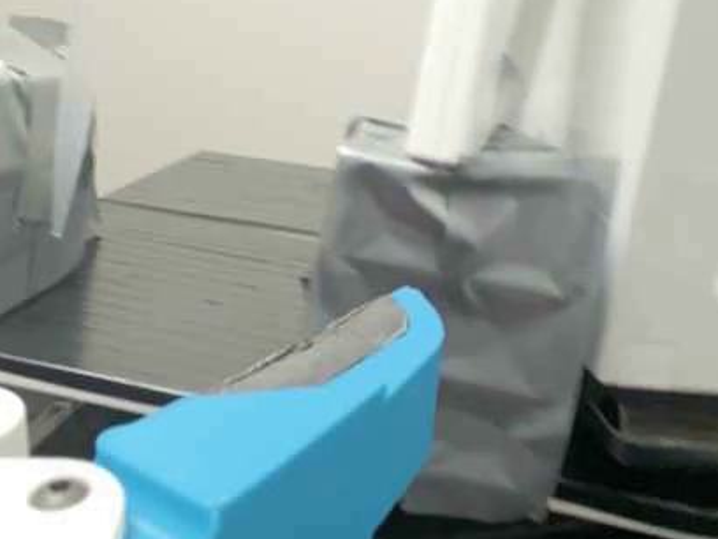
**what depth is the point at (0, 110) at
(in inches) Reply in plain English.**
Looks like 12.5 inches.

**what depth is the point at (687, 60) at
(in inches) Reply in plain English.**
Maybe 9.7 inches.

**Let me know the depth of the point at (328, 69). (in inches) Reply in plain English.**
Maybe 36.6 inches.

